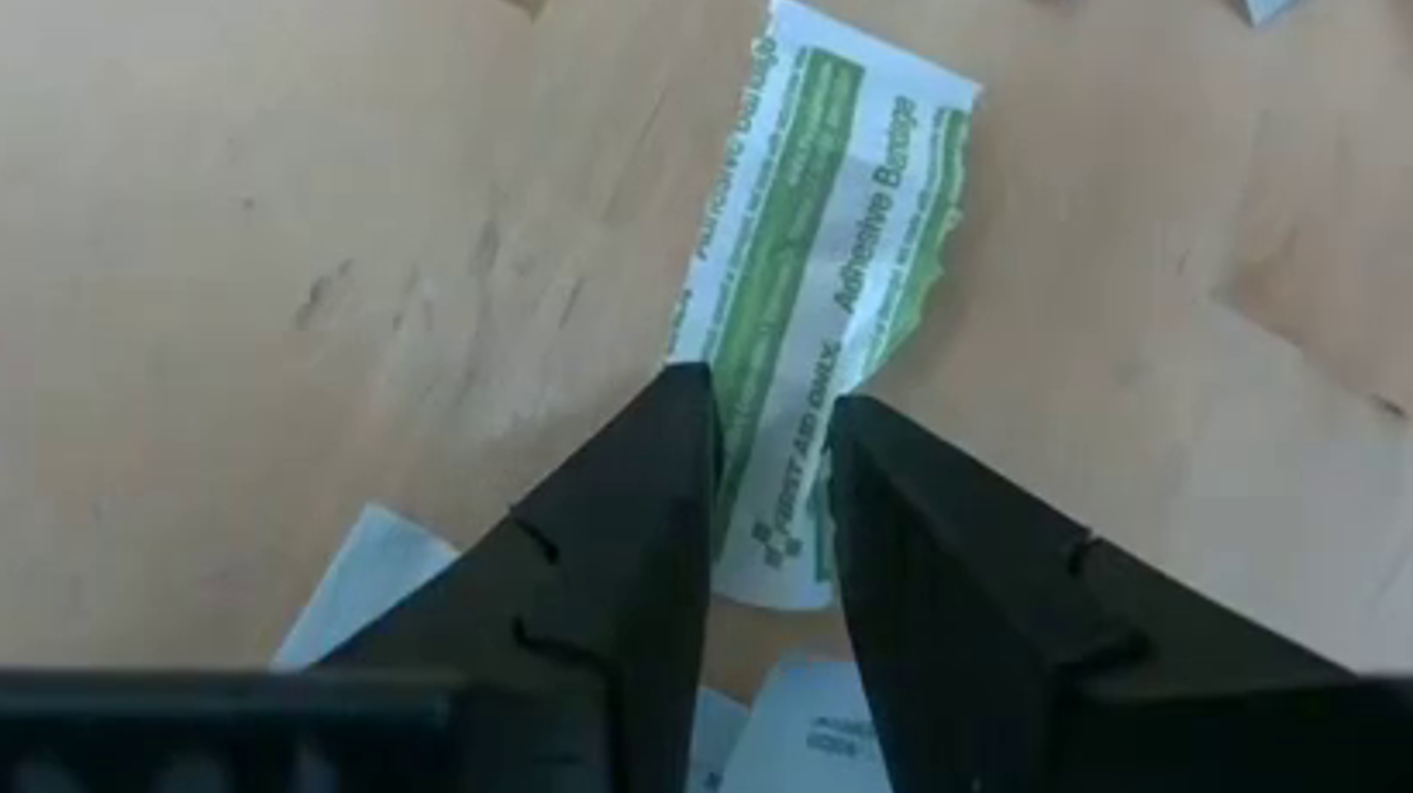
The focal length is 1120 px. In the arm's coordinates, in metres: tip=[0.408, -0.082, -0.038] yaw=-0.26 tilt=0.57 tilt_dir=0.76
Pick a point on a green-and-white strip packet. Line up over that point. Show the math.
Green-and-white strip packet: at (846, 215)
Where the gripper would land: (754, 438)
Offset right in the image ~ 0.009 m
Offset up in the image ~ 0.022 m
Image right, in the arm's axes = (cos(yaw), sin(yaw)) = (cos(-0.26), sin(-0.26)) = (0.966, -0.257)
Image up, in the arm's axes = (-sin(yaw), cos(yaw)) = (0.257, 0.966)
Move = offset right * image right + offset up * image up = 0.009 * (0.966, -0.257) + 0.022 * (0.257, 0.966) = (0.014, 0.019) m
Goal = tip + move = (0.408, -0.082) + (0.014, 0.019) = (0.422, -0.063) m
Distance to move = sqrt(0.014**2 + 0.019**2) = 0.024 m
Lined up already (within 0.02 m)? 0.024 >= 0.02, so no
